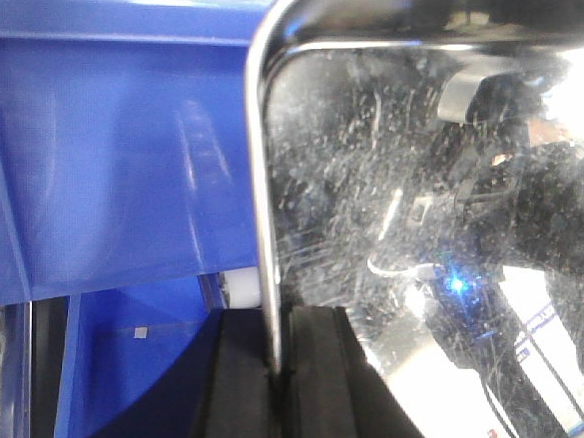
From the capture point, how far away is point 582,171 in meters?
0.199

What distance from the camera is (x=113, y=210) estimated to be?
23.4 cm

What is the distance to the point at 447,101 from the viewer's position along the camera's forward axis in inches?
6.78

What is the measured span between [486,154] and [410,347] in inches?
2.88

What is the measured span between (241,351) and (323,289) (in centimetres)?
5.9

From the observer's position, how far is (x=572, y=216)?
0.200m

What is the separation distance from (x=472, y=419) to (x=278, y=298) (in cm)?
11.6

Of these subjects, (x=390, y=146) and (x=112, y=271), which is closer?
(x=390, y=146)

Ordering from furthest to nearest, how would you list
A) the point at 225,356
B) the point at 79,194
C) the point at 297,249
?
the point at 79,194
the point at 297,249
the point at 225,356

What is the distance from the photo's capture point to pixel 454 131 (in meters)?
0.175

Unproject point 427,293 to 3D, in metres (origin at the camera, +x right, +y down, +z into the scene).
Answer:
(0.046, 0.025, 0.173)

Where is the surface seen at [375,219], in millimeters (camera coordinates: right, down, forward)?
(27, 0, 163)

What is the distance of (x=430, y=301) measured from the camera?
0.173 metres

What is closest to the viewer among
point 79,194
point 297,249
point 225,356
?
point 225,356

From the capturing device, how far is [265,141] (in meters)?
0.142

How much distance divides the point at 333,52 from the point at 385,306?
0.084 meters

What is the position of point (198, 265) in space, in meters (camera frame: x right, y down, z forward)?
(-0.055, 0.028, 0.289)

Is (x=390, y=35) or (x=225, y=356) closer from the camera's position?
(x=225, y=356)

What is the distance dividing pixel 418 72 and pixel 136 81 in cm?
10.6

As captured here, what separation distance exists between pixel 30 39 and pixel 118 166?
2.73 inches

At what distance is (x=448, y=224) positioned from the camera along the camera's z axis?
174 mm

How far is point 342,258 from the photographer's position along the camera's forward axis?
0.158 metres

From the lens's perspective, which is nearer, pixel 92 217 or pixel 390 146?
pixel 390 146
